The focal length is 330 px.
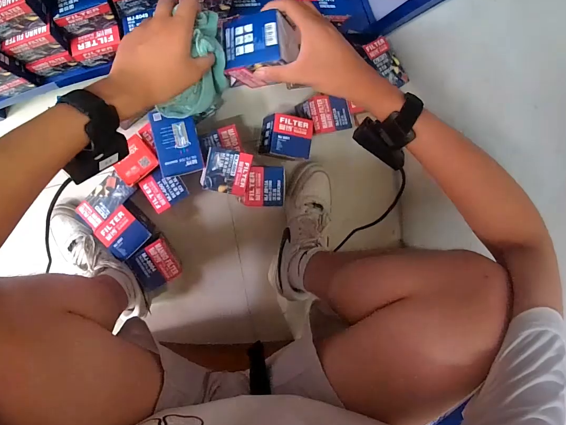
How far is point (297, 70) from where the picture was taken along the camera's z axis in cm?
33.4

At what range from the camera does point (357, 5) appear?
592mm

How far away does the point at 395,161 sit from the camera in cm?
37.4

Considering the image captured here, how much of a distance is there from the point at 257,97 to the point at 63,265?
0.526 meters

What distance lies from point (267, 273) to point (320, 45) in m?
0.523

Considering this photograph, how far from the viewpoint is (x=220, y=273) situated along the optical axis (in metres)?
0.690

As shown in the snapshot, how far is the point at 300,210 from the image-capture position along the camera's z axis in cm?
65.2

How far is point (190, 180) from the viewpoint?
654mm

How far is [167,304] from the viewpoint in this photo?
661 millimetres

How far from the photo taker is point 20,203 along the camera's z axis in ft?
0.585

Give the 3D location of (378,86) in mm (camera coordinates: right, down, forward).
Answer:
(107, -128, 315)

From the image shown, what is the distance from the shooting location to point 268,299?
0.742 meters

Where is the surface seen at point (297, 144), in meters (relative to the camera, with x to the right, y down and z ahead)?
(0.029, -0.126, 0.602)

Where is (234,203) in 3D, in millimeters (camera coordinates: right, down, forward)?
(-102, -19, 680)
